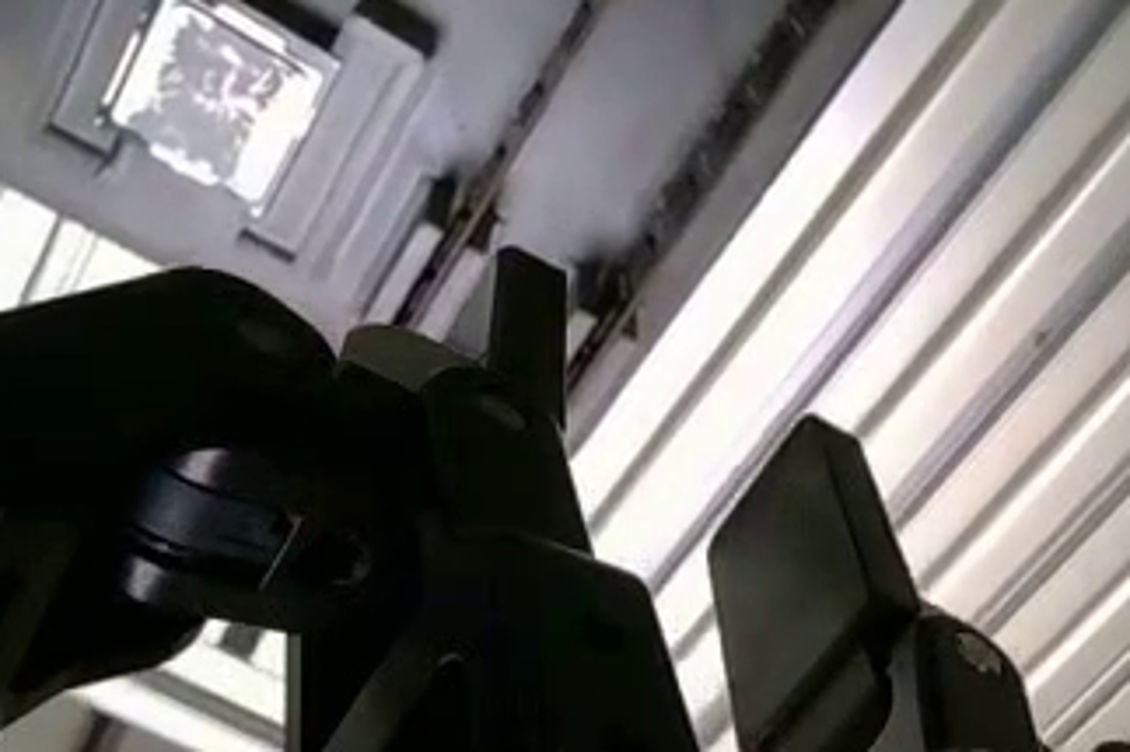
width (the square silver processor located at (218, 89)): 1.4 inches
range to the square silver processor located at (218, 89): 10.6 inches
